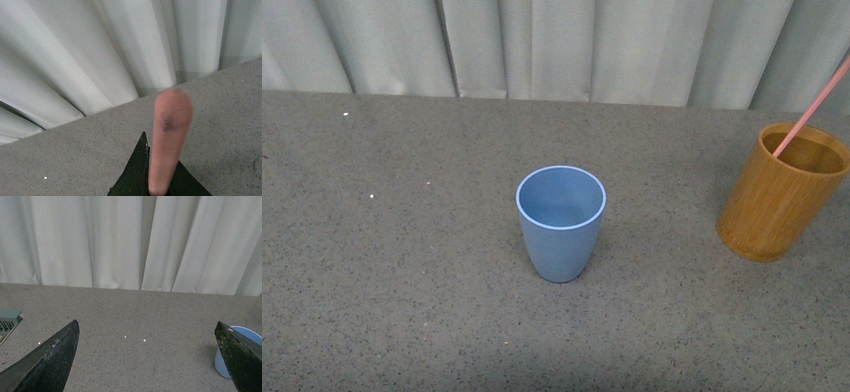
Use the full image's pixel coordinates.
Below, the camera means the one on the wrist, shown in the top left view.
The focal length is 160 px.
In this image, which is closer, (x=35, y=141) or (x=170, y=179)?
(x=170, y=179)

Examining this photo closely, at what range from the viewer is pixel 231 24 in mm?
367

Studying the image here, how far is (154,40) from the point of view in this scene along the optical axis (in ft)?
1.006

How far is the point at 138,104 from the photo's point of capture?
0.430m

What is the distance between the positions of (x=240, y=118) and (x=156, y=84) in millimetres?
201

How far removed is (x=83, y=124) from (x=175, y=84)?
0.909 ft

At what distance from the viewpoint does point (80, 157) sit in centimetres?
40.6

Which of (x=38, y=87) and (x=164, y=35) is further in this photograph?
(x=38, y=87)

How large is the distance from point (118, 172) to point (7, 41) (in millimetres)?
335

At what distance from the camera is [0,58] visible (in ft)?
0.936

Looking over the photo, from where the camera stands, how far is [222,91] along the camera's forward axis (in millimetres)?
376

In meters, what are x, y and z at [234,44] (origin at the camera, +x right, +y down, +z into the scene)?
(0.258, -0.139, 0.405)

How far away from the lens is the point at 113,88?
38.7 cm

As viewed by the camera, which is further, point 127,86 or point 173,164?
point 127,86

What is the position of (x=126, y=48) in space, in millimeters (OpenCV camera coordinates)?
(-9, -110, 344)

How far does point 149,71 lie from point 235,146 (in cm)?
23.5

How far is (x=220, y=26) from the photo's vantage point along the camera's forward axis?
0.311m
